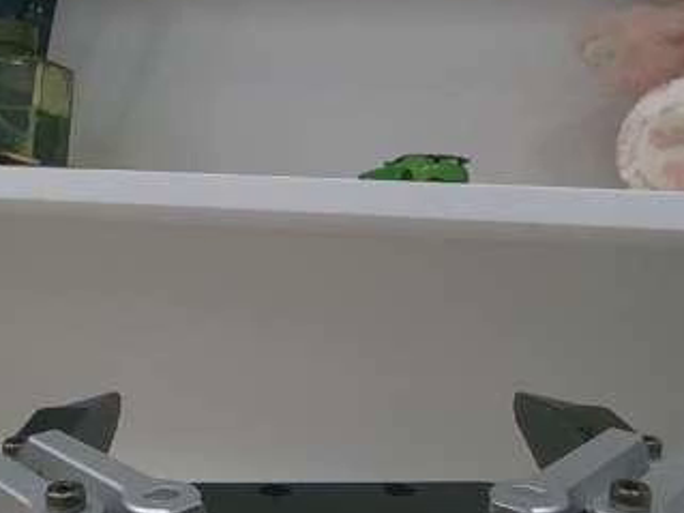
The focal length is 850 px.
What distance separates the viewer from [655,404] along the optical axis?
2.040 feet

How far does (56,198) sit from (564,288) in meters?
0.373

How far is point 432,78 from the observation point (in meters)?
0.644

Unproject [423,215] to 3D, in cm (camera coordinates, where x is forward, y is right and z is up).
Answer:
(41.0, 3.8, 2.0)

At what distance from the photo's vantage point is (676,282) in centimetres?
62.1

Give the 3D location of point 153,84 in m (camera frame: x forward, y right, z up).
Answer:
(0.676, -0.156, 0.142)

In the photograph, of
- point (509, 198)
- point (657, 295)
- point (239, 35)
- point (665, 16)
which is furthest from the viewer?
point (239, 35)

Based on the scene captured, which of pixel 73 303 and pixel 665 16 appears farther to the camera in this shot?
pixel 73 303

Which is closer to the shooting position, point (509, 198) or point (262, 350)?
point (509, 198)

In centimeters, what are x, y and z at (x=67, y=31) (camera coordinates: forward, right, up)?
(68.8, -23.4, 19.2)

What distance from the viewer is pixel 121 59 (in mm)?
680

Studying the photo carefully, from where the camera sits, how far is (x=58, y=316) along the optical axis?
68.2 centimetres

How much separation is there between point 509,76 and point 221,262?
0.864ft

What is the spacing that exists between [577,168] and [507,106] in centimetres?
6.9

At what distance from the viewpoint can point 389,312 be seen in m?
0.646

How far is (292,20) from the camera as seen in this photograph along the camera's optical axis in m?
0.660

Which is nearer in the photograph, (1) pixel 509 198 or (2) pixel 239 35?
(1) pixel 509 198

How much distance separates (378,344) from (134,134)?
0.262 metres

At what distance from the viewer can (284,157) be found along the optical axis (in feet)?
2.165

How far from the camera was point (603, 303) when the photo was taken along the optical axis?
0.627 m

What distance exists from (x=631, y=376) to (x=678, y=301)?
63 millimetres

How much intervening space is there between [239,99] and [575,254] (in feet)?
0.931

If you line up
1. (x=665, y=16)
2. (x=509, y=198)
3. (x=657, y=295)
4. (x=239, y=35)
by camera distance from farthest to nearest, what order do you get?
(x=239, y=35), (x=657, y=295), (x=665, y=16), (x=509, y=198)
